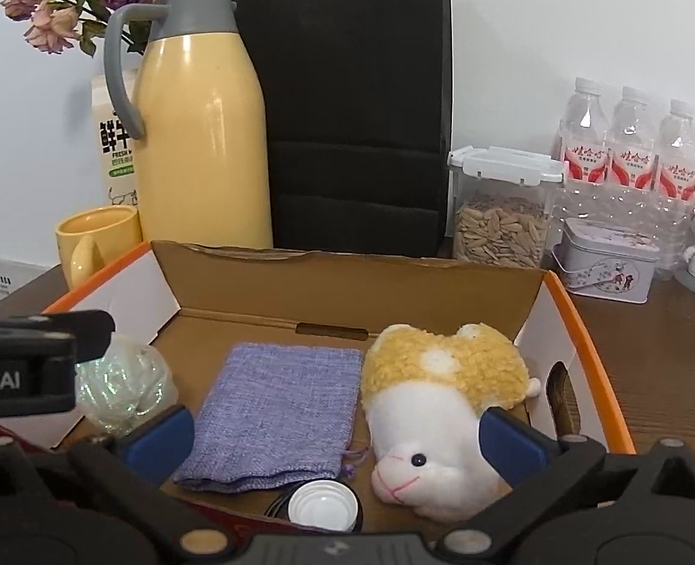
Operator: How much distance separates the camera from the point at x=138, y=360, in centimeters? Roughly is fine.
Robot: 24 centimeters.
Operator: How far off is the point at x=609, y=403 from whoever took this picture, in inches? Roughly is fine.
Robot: 7 inches.
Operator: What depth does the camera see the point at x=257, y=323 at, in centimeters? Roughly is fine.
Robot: 37 centimeters.
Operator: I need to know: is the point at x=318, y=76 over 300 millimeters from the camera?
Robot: Yes.
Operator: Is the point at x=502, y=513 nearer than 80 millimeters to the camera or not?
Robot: Yes.
